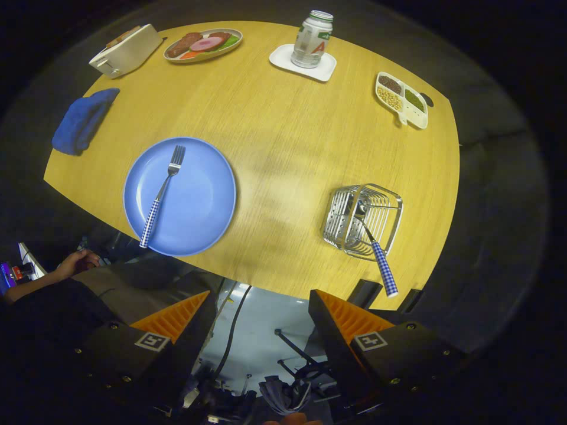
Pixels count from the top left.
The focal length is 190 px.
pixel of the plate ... 202,201
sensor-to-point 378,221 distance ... 332 millimetres
